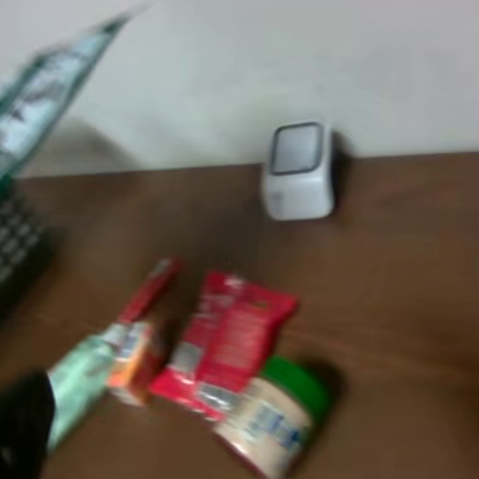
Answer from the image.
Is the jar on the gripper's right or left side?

Right

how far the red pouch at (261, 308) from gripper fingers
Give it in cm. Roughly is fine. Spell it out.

Thirty-eight centimetres

